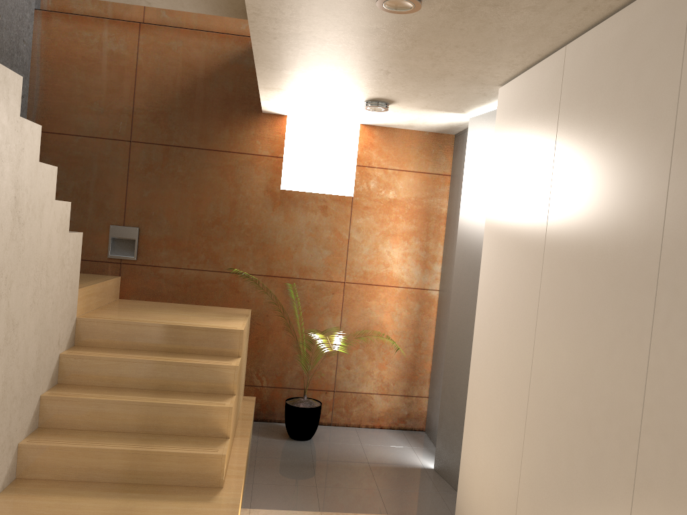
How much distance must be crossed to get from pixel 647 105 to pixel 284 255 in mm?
3320

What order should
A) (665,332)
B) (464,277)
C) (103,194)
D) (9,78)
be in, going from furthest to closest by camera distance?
(103,194) > (464,277) > (9,78) > (665,332)

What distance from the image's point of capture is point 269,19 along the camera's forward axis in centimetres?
265

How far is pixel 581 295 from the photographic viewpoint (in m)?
2.26

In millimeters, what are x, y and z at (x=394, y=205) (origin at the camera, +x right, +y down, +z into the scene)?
(427, -433, 4955)

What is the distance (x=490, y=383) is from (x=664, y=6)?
1897mm

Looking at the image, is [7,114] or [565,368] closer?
[565,368]

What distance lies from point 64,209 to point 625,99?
2.90 metres

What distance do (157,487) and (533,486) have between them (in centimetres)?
188

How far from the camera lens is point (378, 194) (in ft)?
16.2

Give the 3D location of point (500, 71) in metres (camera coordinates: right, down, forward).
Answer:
(0.81, -0.97, 3.09)

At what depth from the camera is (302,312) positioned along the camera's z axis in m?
4.92

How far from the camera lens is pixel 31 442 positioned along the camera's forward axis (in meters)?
3.08

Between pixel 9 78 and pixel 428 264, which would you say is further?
pixel 428 264

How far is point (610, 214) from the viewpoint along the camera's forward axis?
2.10 metres

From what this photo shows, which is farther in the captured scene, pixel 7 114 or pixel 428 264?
pixel 428 264

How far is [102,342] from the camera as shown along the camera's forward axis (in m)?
3.79

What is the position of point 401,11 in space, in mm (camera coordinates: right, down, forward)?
(224, -953, 2300)

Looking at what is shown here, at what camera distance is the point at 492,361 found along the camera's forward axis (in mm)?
3088

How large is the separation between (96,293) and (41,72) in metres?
1.85

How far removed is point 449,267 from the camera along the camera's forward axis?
4.77 metres

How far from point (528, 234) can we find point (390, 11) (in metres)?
1.19

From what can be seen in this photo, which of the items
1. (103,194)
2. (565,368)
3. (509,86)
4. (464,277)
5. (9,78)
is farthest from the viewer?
(103,194)
